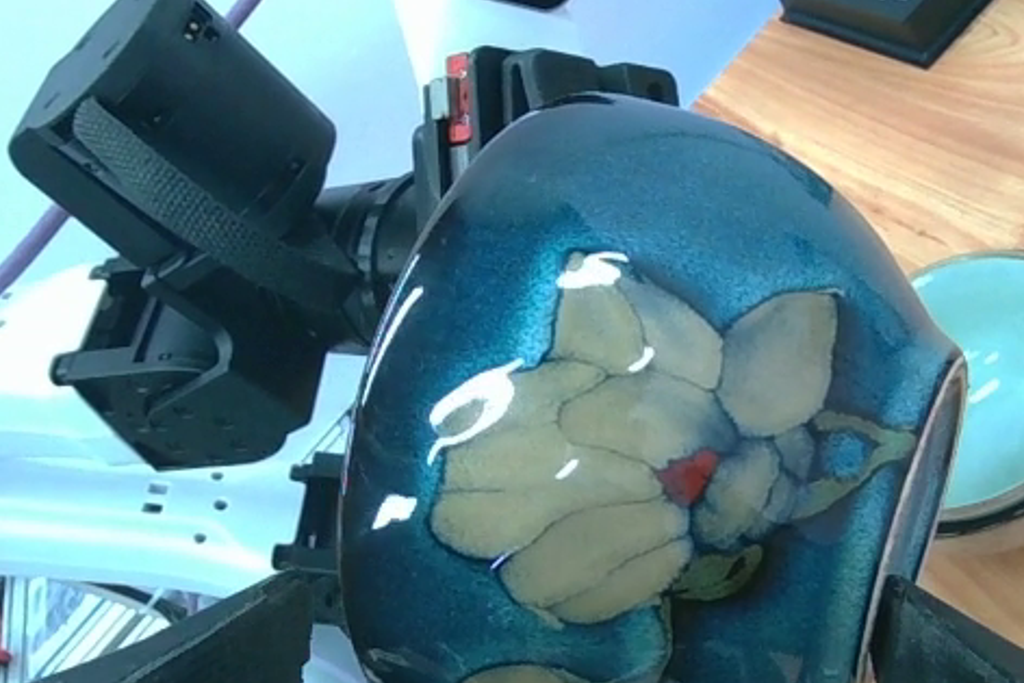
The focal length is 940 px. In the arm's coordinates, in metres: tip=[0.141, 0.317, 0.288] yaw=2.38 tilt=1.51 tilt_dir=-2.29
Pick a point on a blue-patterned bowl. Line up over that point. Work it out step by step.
Blue-patterned bowl: at (662, 395)
Where the gripper would land: (587, 593)
Gap right in the picture: about 0.034 m
Gap up in the picture: about 0.005 m
Picture right, in the arm's axes = (cos(yaw), sin(yaw)) = (cos(2.38), sin(2.38)) = (-0.724, 0.690)
Picture up, in the arm's axes = (-sin(yaw), cos(yaw)) = (-0.690, -0.724)
Move = gap right * picture right + gap up * picture up = 0.034 * (-0.724, 0.690) + 0.005 * (-0.690, -0.724) = (-0.028, 0.020) m
Target = tip + move = (0.141, 0.317) + (-0.028, 0.020) = (0.113, 0.337) m
Distance to move = sqrt((-0.028)^2 + 0.020^2) = 0.034 m
Lined up before moving (within 0.02 m)? 0.034 >= 0.02, so no
